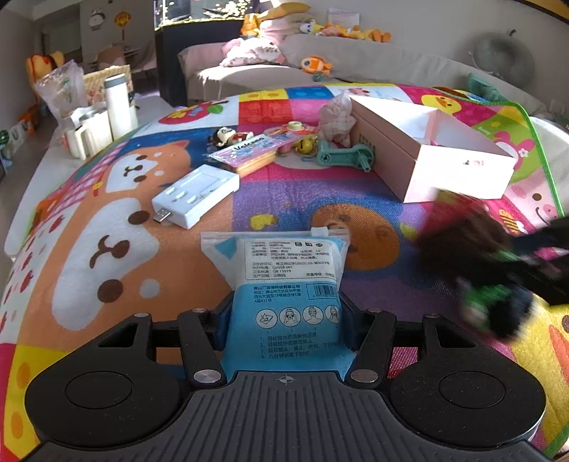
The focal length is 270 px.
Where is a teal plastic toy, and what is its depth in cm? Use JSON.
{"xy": [343, 156], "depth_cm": 30.7}
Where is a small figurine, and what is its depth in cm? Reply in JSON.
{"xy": [228, 136], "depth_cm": 31.7}
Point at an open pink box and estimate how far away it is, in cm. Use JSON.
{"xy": [459, 167], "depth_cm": 24.6}
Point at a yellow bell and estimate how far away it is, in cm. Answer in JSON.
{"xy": [305, 146], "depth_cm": 32.6}
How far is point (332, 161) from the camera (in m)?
0.313
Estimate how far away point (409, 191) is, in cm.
25.3
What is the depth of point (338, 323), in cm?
10.9
